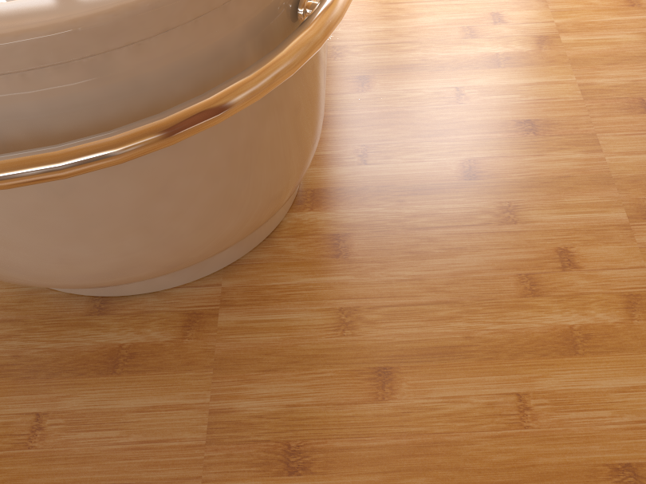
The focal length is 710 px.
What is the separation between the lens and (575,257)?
139cm

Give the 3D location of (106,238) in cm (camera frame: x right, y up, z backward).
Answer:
(-32, 1, -105)

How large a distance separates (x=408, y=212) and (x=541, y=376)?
0.44 metres

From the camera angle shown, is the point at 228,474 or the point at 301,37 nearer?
the point at 301,37

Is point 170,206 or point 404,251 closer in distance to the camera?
point 170,206

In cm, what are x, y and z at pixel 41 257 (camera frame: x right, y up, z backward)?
(-42, -2, -108)

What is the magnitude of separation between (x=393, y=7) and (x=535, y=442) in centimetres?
129

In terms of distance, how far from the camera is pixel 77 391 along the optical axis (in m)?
1.27

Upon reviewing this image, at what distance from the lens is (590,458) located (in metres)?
1.13

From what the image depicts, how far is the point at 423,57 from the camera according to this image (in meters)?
1.82

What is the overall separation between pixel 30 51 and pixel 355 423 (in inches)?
30.0

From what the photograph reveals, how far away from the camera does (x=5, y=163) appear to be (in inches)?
32.0

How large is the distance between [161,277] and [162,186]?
0.40m

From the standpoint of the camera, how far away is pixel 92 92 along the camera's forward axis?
0.85 metres

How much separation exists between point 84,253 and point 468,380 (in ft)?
2.21

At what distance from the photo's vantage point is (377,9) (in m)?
1.97

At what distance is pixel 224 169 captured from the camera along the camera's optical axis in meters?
1.05

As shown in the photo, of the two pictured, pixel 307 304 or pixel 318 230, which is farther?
pixel 318 230

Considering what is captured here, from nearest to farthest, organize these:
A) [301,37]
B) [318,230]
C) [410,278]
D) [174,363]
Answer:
[301,37] → [174,363] → [410,278] → [318,230]

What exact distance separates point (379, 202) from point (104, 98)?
764 mm

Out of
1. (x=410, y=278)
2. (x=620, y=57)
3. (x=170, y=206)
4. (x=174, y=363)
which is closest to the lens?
(x=170, y=206)

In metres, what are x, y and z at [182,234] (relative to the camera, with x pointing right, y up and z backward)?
(-0.22, 0.01, -1.11)

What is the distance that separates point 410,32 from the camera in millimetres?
1896
